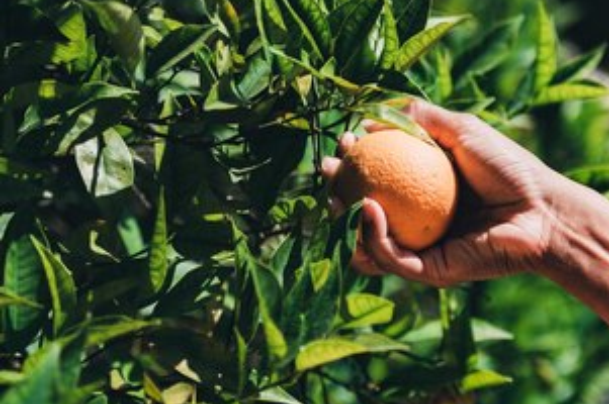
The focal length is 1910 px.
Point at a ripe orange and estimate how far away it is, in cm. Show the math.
Position in the image: (401, 184)
Opposite edges: (355, 144), (450, 223)
Span in the image = sqrt((450 - 355)**2 + (223 - 144)**2) = 124 px
True span ~ 7.4 cm
Depth = focal length * true span / span in the image = 1910 * 7.4 / 124 = 114.0 cm
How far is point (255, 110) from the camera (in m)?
1.124
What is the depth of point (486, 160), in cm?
119.7
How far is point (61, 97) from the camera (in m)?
1.085
